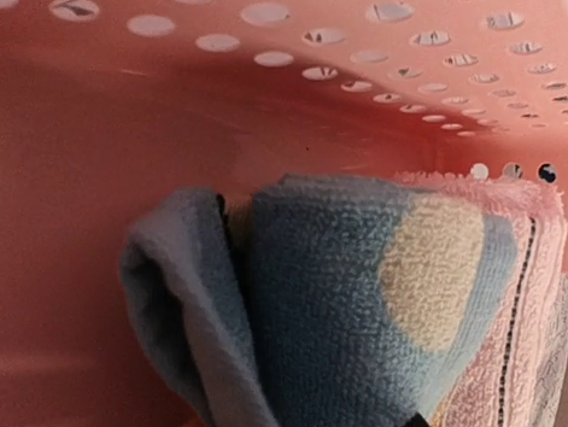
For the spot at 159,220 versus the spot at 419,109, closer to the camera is the spot at 159,220.
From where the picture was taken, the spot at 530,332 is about 0.110 meters away.
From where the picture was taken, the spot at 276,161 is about 0.118 meters away.
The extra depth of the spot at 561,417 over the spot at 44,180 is 0.061 meters.
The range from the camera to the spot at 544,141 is 0.147 meters.
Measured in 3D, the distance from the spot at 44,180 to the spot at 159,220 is 0.028 meters.
